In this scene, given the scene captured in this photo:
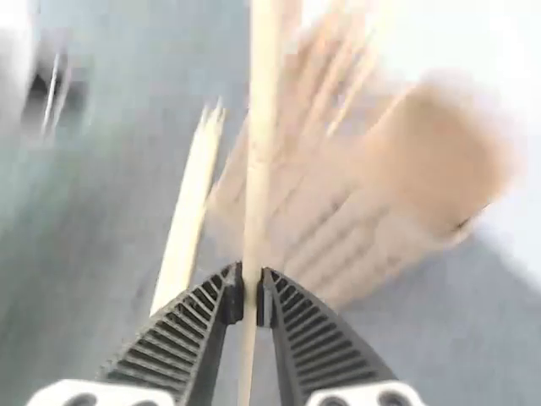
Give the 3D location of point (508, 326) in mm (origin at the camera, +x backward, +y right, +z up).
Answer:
(-361, 217, -116)

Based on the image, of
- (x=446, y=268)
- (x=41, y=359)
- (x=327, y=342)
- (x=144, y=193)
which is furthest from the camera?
(x=446, y=268)

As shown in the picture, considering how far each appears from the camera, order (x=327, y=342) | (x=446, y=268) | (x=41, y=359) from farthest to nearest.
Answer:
(x=446, y=268)
(x=41, y=359)
(x=327, y=342)

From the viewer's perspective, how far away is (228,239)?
297 millimetres

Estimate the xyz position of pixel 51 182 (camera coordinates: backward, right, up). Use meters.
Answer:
(-0.270, -0.160, 0.015)

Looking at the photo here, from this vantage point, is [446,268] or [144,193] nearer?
[144,193]

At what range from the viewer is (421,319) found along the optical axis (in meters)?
0.328

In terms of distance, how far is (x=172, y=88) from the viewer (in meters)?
0.330

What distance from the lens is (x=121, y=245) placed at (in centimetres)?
26.7

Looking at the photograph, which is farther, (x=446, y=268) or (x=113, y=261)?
(x=446, y=268)

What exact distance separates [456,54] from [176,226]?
0.380 metres

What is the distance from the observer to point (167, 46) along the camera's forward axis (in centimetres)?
34.4

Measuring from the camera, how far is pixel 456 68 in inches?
17.98

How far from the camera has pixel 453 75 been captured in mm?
463

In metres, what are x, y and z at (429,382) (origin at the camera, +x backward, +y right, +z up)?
(-0.309, 0.122, -0.144)

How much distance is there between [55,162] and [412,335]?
30.9 cm

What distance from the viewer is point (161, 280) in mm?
268

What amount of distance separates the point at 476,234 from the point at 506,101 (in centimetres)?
16.8

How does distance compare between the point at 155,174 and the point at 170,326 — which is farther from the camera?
the point at 155,174

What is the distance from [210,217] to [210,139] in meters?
0.071

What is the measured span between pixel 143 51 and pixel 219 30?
7.7 cm

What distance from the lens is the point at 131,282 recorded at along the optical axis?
261 millimetres

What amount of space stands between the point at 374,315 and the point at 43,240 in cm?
25.2
